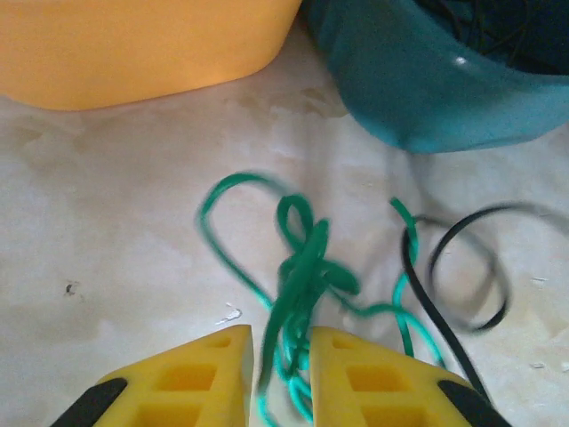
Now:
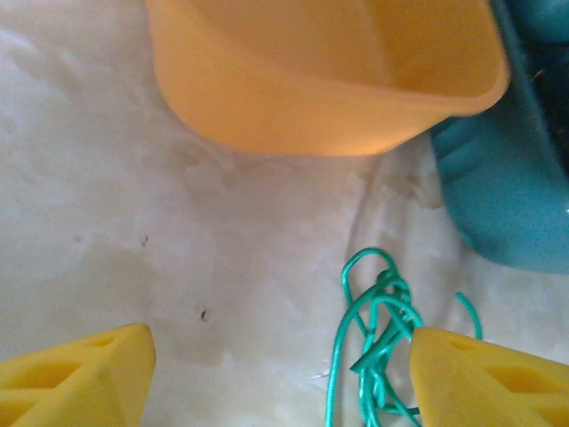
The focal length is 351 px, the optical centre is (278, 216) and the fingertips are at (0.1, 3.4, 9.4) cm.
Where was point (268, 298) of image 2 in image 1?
[146, 254]
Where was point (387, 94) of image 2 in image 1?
out of view
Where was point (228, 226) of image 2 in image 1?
[86, 191]
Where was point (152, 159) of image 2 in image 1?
out of view
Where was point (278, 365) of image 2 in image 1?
[169, 320]
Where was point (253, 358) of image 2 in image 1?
[137, 320]
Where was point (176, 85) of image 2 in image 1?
out of view
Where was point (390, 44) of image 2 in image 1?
out of view
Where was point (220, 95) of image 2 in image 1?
out of view
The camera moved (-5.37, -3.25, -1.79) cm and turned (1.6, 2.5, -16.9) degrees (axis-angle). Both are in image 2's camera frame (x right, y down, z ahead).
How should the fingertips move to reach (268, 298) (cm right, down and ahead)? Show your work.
Same point in image 1: (146, 254)
Lens distortion: small
With the camera's turn undone = (146, 254) rotated by (-1.6, -2.5, 16.9) degrees = (121, 221)
Parallax in x = 121 - 268 = -147 px
Pixels from centre = 121 - 278 = -157 px
Depth = (focal length * move right - pixels from centre * move ahead) / parallax = (351 * (-5.37) - (-157) * (-1.79)) / (-147) = (-1884.87 - 281.03) / (-147) = -2165.9 / (-147) = 14.7 cm
Right of the camera = (x - centre x) * depth / focal length = (268 - 278) * 14.7 / 351 = -0.4 cm
Down from the camera = (y - centre y) * depth / focal length = (298 - 216) * 14.7 / 351 = 3.4 cm
Offset = (right, down, depth) - fingertips = (-0.4, 3.4, 14.7) - (0.1, 3.4, 9.4) = (-0.5, 0.0, 5.3) cm
Would the fingertips close on that exact spot? no
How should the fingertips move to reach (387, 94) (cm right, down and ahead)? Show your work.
Same point in image 1: out of view, so can't triangulate
Depth: about 11.6 cm
Right of the camera = (x - centre x) * depth / focal length = (387 - 278) * 11.6 / 351 = 3.6 cm
Down from the camera = (y - centre y) * depth / focal length = (94 - 216) * 11.6 / 351 = -4.0 cm
Offset = (right, down, depth) - fingertips = (3.6, -4.0, 11.6) - (0.1, 3.4, 9.4) = (3.5, -7.4, 2.2) cm
Would the fingertips close on that exact spot? no
